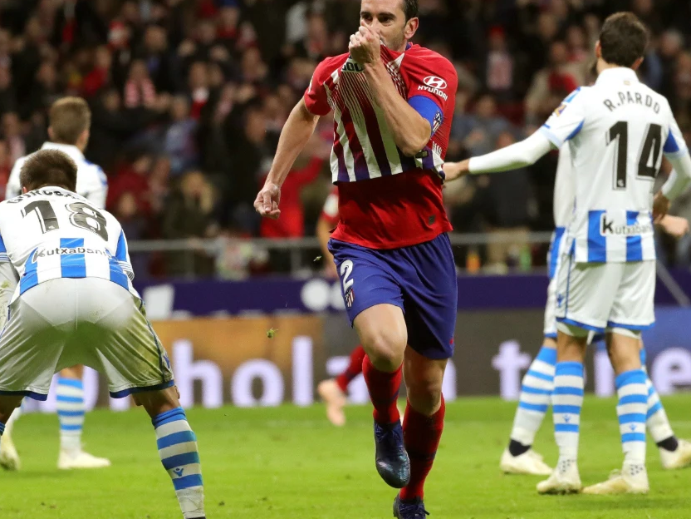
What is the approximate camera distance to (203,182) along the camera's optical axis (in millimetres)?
34019

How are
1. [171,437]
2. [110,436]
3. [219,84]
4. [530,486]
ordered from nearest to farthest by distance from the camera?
[171,437]
[530,486]
[110,436]
[219,84]

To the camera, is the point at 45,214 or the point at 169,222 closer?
the point at 45,214

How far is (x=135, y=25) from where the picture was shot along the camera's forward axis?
38.7 metres

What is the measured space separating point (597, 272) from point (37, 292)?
483 centimetres

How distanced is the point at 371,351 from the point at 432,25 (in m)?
29.6

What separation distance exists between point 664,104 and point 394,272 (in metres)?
3.92

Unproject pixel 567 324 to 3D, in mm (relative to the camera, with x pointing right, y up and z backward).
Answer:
(1182, -347, -15621)

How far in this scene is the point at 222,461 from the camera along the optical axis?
20234 millimetres

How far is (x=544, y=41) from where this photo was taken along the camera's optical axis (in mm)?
40432

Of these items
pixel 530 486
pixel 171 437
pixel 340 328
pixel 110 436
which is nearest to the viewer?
pixel 171 437

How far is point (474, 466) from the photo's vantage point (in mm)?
19183

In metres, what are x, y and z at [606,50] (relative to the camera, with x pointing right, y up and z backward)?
(1.38, 1.11, -15.55)

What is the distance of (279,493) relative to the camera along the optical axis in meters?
16.6

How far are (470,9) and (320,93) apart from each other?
2958cm

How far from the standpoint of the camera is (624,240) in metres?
15.4

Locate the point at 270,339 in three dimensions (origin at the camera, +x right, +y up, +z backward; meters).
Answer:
(-0.75, -0.80, -29.40)

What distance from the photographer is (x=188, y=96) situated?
37645 mm

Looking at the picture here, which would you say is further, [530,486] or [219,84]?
[219,84]

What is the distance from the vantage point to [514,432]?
703 inches

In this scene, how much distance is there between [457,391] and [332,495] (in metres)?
13.9

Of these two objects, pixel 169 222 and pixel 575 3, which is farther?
pixel 575 3

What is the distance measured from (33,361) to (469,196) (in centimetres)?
2373
